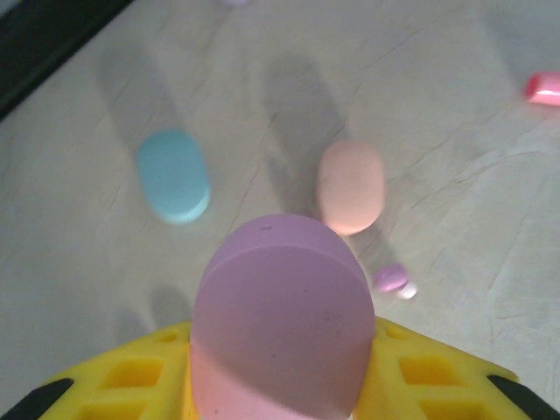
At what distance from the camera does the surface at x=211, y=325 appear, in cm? 6.9 centimeters.
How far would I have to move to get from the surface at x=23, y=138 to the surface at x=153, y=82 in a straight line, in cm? 10.0 centimeters.
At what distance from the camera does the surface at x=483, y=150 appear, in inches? 9.8 inches.
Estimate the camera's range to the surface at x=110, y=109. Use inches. 9.8 inches.
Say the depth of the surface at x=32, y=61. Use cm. 24.1 centimeters.
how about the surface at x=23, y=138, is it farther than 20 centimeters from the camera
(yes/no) Yes.
